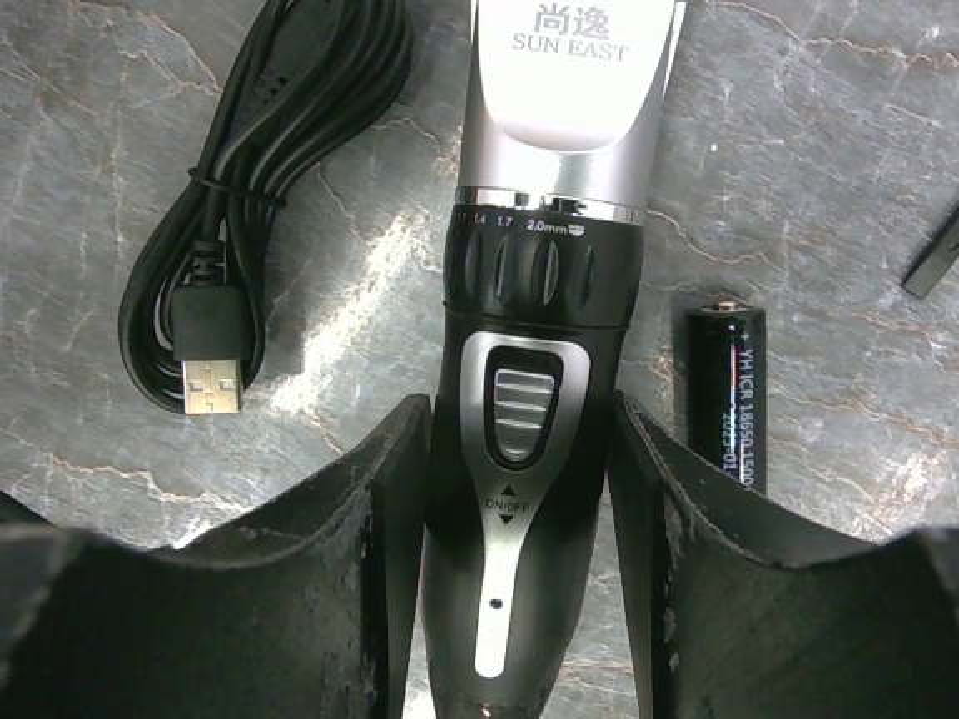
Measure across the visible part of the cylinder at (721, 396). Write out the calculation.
Actual size ~ 1.7 cm
Edge pixels: (688, 397), (765, 396)
Size in pixels = sqrt((765 - 688)**2 + (397 - 396)**2) = 77 px
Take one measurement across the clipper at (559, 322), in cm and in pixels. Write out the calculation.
Actual size ~ 3.5 cm
Edge pixels: (446, 313), (626, 328)
Size in pixels = sqrt((626 - 446)**2 + (328 - 313)**2) = 181 px
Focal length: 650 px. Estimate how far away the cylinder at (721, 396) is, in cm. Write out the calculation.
Depth = focal length * actual size / size in pixels = 650 * 1.7 / 77 = 14.4 cm
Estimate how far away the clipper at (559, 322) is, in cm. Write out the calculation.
Depth = focal length * actual size / size in pixels = 650 * 3.5 / 181 = 12.6 cm
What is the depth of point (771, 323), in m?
0.158
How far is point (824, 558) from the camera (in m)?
0.062
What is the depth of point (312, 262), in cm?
16.1
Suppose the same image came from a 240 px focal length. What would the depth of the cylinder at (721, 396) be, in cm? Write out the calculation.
Depth = focal length * actual size / size in pixels = 240 * 1.7 / 77 = 5.3 cm
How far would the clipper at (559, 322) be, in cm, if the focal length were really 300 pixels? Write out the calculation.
Depth = focal length * actual size / size in pixels = 300 * 3.5 / 181 = 5.8 cm
